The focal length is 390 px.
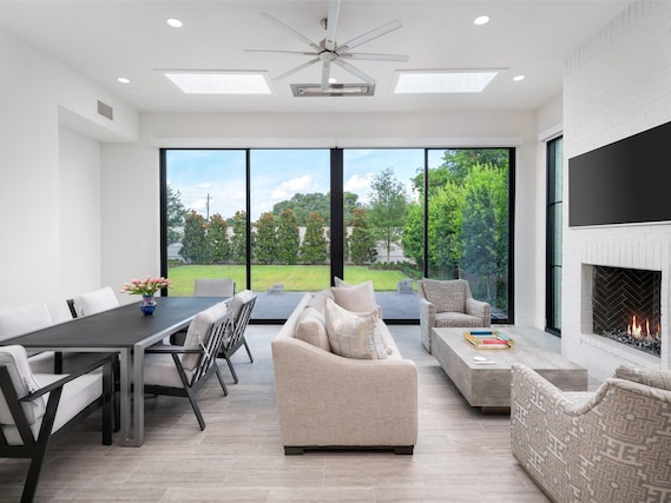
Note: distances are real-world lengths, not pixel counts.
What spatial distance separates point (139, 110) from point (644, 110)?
6.19 metres

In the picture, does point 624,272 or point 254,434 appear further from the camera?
point 624,272

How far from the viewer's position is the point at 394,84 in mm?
4832

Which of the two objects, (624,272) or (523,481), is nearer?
(523,481)

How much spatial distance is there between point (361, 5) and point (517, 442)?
3.42 metres

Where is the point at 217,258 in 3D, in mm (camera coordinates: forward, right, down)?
(6315, -1869, 112)

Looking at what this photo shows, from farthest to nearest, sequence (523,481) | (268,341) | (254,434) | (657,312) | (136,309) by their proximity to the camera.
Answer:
(268,341) → (136,309) → (657,312) → (254,434) → (523,481)

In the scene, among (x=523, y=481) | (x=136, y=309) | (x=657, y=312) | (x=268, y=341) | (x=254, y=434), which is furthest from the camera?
(x=268, y=341)

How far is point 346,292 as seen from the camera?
4.58m

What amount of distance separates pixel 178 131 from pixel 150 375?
4365mm

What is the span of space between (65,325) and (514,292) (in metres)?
5.68

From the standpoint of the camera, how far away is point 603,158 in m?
3.52

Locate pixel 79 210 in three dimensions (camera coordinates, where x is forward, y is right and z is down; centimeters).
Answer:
(567, -362, -58)

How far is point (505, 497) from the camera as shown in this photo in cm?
201

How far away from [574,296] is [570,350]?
23.1 inches

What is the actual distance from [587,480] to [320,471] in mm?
1340

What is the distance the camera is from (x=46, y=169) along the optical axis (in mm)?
4200

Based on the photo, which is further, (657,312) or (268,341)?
(268,341)

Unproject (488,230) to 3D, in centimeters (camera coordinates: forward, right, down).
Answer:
(610, 240, -33)

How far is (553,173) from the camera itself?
223 inches

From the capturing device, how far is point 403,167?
6.15 meters

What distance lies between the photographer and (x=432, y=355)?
14.8 feet

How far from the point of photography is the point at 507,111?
19.2ft
